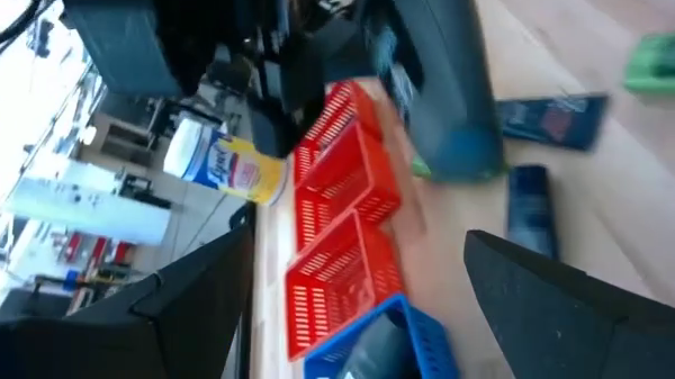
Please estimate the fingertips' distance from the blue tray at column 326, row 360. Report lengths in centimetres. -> I estimate 30.0 centimetres.
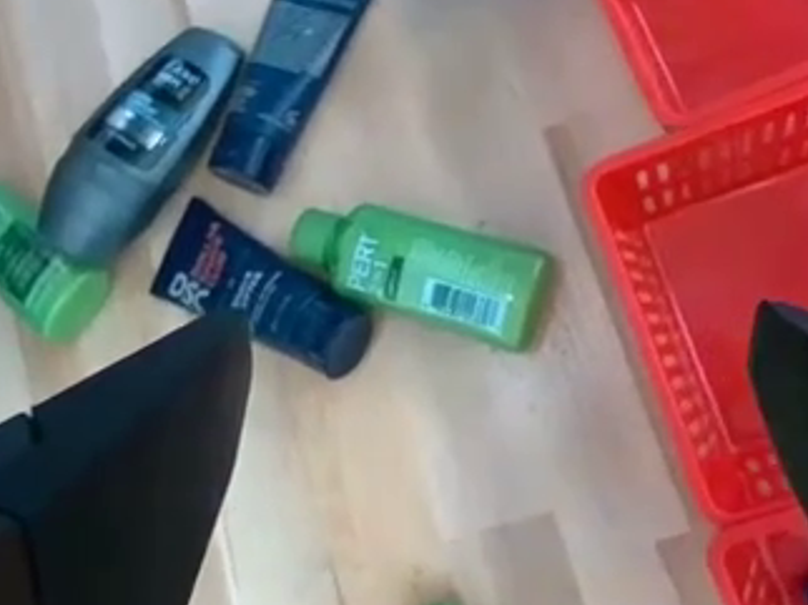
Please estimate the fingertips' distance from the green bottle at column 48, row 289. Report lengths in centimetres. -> I estimate 29.2 centimetres.
